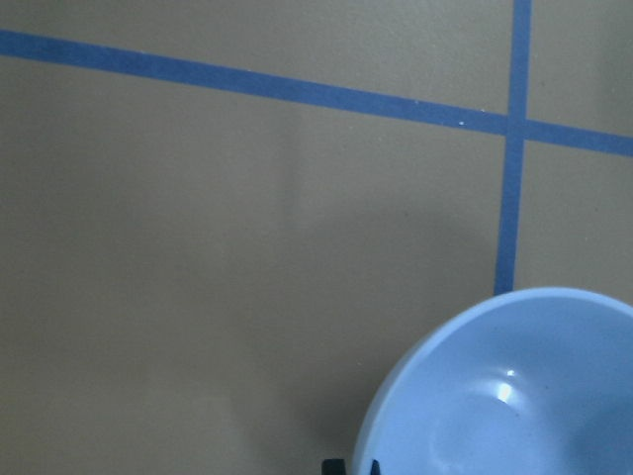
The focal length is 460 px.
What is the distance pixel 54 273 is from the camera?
177 millimetres

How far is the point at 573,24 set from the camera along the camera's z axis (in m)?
0.23

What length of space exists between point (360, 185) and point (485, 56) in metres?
0.09

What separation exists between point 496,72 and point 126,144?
170 millimetres

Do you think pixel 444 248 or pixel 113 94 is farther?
pixel 444 248

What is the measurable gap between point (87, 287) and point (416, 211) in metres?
0.14

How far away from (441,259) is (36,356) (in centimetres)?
17.2

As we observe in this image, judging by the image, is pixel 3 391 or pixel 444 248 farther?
pixel 444 248

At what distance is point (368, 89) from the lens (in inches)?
8.06

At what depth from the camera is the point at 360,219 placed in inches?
7.98

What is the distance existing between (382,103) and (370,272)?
76mm

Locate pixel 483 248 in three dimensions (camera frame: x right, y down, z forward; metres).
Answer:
(0.078, 0.004, 0.215)

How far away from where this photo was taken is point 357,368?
0.20 m

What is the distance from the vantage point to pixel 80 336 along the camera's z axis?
0.18 meters

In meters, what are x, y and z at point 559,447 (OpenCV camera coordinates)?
(0.100, 0.086, 0.189)

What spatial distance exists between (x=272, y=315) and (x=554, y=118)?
16.6 cm

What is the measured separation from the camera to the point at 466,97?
0.21m

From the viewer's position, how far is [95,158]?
181 millimetres

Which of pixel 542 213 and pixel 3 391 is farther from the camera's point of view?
pixel 542 213

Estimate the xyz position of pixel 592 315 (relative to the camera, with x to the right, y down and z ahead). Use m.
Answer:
(0.103, 0.028, 0.171)

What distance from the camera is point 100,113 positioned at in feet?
0.60
